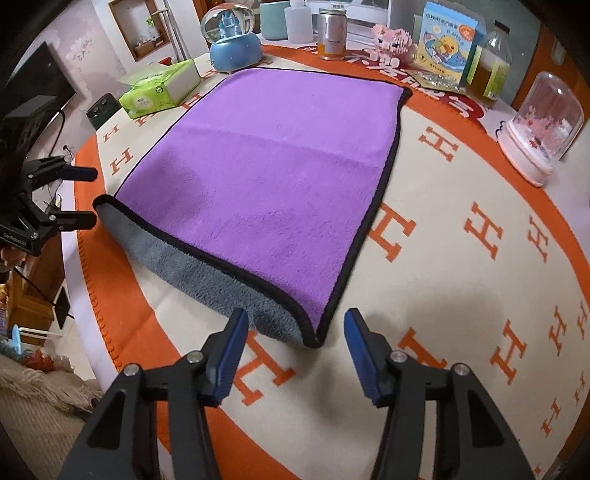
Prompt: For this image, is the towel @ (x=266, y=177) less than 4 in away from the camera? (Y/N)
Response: N

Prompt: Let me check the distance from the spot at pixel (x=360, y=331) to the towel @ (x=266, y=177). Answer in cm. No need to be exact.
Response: 15

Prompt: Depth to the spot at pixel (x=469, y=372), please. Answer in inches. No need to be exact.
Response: 2

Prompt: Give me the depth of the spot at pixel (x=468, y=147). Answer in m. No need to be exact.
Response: 0.20

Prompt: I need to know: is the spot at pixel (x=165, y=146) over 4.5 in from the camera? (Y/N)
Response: Y

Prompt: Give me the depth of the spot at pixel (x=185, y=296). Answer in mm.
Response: 163

